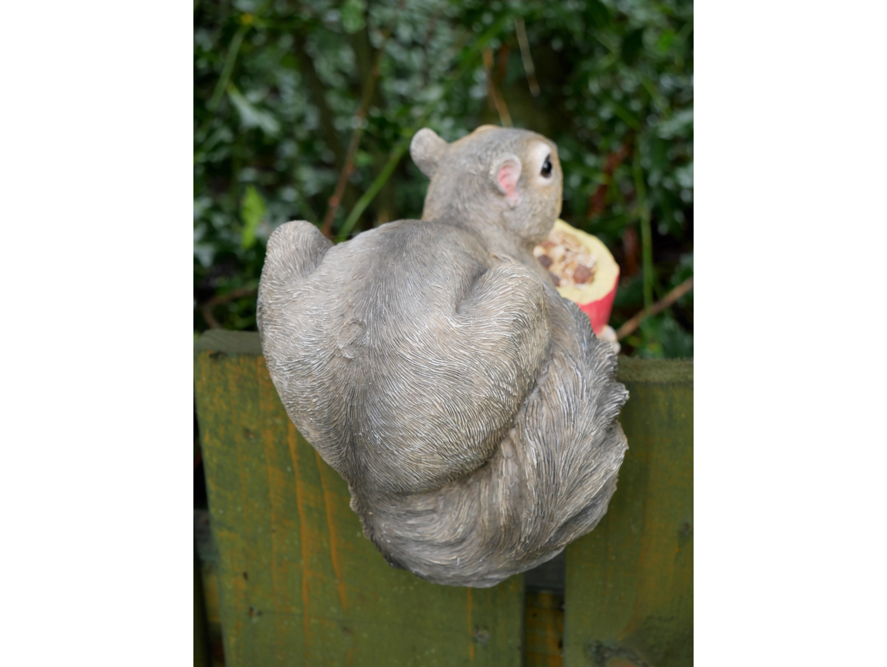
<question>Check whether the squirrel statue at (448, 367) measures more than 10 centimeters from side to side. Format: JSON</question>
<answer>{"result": true}</answer>
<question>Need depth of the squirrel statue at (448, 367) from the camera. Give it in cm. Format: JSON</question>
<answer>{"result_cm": 44.6}</answer>
